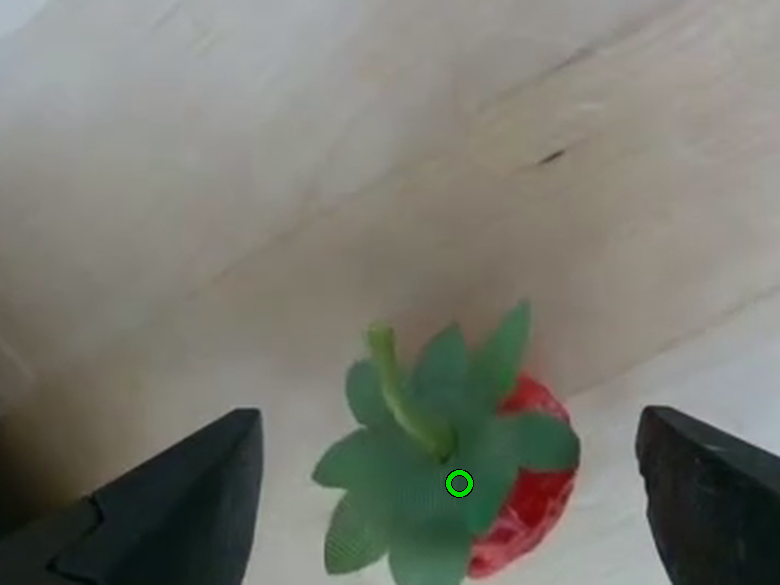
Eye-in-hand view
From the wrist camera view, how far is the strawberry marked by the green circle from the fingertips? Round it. Roughly 0.01 m.
